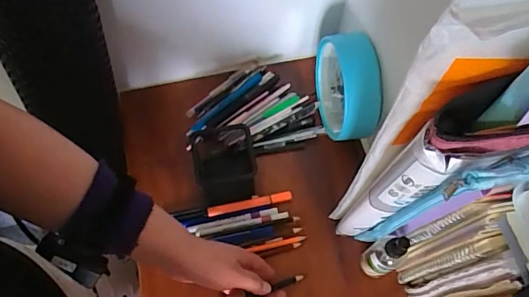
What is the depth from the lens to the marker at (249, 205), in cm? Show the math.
Opposite edges: (206, 212), (291, 195)
Physical size parallel to the image plane: about 12.5 cm
Apparent size = sqrt((291 - 206)^2 + (212 - 195)^2) = 87 px
Focal length: about 440 px
Distance from the camera = focal length * physical size / apparent size = 440 * 12.5 / 87 = 63.2 cm
